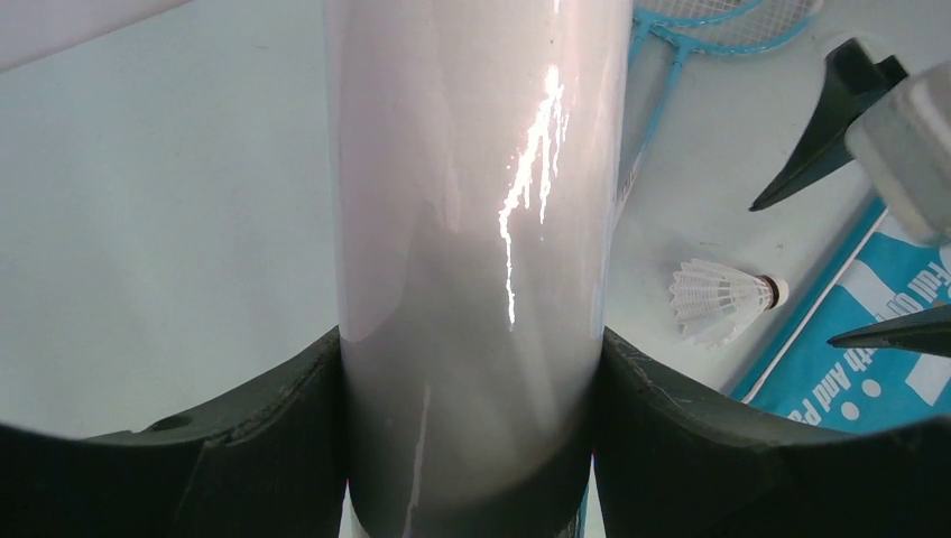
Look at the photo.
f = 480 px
In the camera view, which side of the white feathered shuttlecock, right or left, faces away from the gripper? Return JSON.
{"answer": "right"}

Which side of the white feathered shuttlecock, left or right from the camera's view, can a gripper come in from sideways with no risk of bumping the long white tube? Return JSON.
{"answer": "right"}

A list sorted from nearest to farthest from the camera puts the white feathered shuttlecock before the long white tube. Is that order correct or wrong? Return JSON.
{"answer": "wrong"}

By the rule that equal-sized things look smaller with distance, which of two equal-sized objects at these positions would seem smallest, the white feathered shuttlecock or the long white tube? Return JSON.
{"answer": "the white feathered shuttlecock"}

